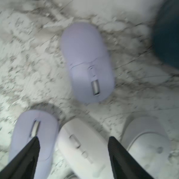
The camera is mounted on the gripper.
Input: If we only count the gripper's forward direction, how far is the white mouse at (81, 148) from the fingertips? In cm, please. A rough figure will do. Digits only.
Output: 2
